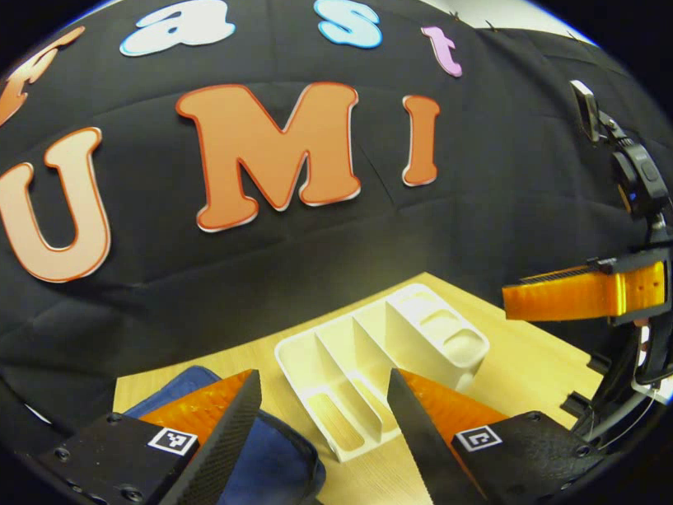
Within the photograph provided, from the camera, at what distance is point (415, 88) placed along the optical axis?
19.59 inches

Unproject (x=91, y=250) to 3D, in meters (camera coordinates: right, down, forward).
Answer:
(-0.453, -0.015, 0.331)

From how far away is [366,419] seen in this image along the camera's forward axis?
355mm

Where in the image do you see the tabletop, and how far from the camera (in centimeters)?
(531, 353), 44.1 centimeters

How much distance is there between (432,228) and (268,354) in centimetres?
57.8

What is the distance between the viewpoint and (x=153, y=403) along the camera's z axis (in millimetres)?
357

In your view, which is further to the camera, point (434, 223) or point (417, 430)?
point (434, 223)

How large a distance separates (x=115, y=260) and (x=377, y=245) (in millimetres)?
593

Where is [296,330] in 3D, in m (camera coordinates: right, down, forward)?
(-0.103, 0.231, 0.651)

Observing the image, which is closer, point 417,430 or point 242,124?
point 417,430

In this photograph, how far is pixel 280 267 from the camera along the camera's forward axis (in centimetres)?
56.1

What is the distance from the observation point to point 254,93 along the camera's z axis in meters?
0.40

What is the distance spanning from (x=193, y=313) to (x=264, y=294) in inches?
6.72

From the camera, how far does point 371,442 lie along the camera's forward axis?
330 millimetres

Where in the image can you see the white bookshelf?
(366, 362)

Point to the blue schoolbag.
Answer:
[268, 469]

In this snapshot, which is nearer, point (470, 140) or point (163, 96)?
point (163, 96)

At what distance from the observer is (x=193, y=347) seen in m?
0.54

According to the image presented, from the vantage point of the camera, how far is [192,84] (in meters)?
0.34

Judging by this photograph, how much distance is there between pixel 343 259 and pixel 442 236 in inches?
12.91
